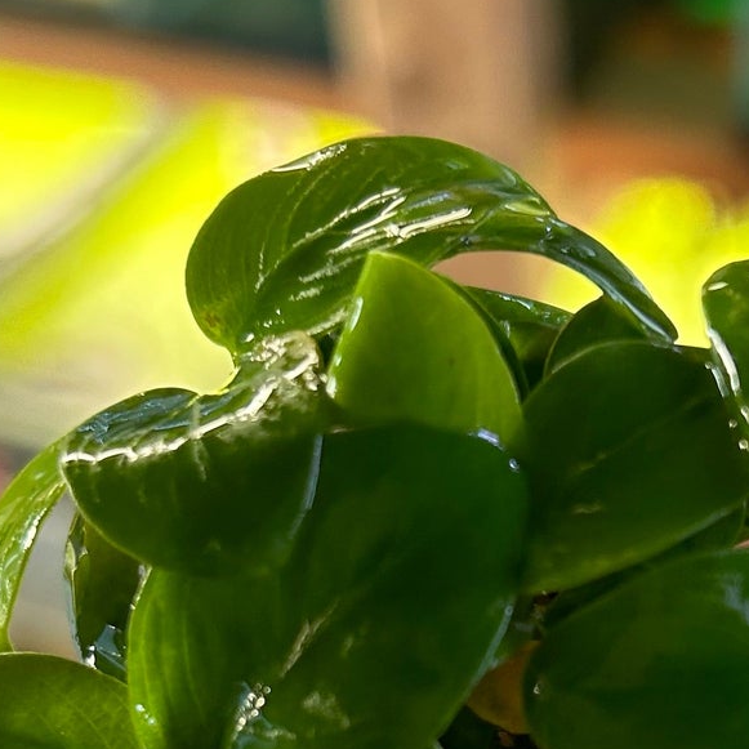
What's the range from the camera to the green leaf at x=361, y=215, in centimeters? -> 19
